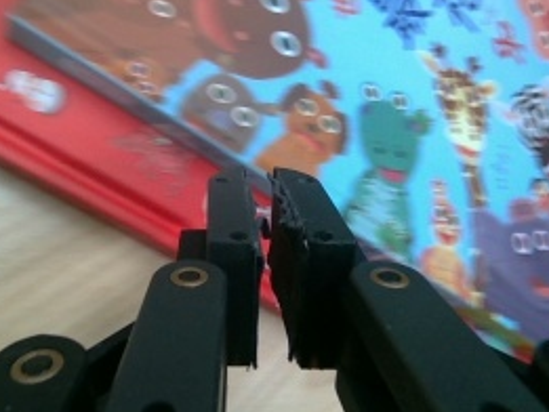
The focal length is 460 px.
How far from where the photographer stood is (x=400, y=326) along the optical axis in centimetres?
6.2

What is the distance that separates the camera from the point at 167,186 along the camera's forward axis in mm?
128

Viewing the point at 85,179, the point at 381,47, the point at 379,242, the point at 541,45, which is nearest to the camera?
the point at 85,179

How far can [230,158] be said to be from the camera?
0.137 meters

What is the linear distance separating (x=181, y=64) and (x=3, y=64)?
0.164ft

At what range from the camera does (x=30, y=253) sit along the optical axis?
11.4 cm

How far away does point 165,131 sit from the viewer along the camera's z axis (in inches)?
5.15

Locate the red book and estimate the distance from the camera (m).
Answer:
(74, 127), 0.116 m

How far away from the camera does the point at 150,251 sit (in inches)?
5.20

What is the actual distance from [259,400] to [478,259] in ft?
0.329

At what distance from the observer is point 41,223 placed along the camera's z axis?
0.116 meters

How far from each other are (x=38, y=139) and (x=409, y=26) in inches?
6.03

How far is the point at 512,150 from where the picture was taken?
0.213m

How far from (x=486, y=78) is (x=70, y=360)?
214 millimetres

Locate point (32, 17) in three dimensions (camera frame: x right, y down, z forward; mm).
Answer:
(-65, -51, 114)

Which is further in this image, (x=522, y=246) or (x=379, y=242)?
(x=522, y=246)

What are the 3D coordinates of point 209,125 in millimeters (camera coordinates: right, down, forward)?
(-20, -24, 136)

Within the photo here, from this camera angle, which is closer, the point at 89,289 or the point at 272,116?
the point at 89,289
